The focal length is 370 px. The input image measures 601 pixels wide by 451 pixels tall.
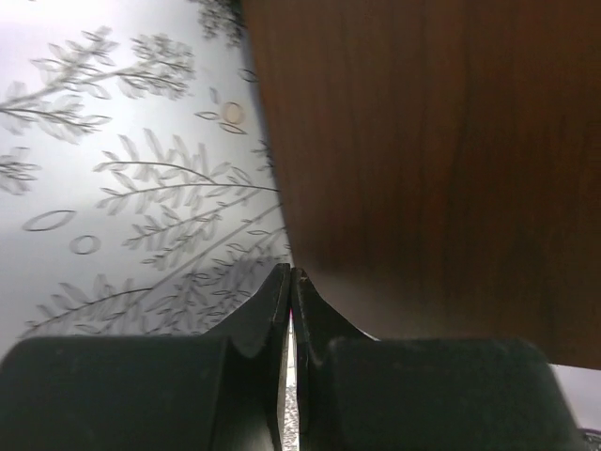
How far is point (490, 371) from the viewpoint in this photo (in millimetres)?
32

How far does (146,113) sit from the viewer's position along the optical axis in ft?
0.351

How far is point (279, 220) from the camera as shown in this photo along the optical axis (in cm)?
15.0

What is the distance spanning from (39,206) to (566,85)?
0.118 m

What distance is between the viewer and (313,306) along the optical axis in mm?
99

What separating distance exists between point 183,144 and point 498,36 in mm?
88

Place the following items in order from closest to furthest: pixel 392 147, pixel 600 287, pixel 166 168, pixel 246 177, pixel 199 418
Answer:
1. pixel 199 418
2. pixel 600 287
3. pixel 392 147
4. pixel 166 168
5. pixel 246 177

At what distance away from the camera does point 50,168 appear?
0.095m

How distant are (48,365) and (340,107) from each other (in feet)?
0.290

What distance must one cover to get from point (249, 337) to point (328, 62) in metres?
0.071

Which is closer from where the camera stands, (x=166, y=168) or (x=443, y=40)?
(x=443, y=40)

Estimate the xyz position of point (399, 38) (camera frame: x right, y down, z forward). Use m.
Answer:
(0.023, -0.041, 0.079)

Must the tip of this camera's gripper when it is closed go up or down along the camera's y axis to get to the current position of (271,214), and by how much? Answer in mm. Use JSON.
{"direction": "up", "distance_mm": 24}

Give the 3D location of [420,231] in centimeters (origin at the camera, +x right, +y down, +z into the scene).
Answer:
(3.4, 0.1, 9.9)

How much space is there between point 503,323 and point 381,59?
0.071 meters

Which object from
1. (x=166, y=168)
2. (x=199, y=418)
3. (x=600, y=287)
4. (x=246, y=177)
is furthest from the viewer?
(x=246, y=177)

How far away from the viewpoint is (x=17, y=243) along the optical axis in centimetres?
9.4

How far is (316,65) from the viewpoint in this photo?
0.099 m

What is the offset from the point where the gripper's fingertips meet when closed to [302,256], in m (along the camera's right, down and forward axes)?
(0.005, -0.006, 0.003)

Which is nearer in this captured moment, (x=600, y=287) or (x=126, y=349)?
(x=126, y=349)

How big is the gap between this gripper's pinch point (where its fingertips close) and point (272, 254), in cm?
1.1

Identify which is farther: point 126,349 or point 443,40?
point 443,40

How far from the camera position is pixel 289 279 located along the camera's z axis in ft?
0.411

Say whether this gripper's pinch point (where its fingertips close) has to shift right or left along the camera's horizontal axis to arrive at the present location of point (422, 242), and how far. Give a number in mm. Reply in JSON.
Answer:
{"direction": "right", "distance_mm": 36}

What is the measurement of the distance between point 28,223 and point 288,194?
8.1 centimetres

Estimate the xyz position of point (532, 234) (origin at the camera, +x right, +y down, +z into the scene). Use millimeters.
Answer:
(50, 1, 76)

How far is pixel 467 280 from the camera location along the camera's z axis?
9.5 centimetres
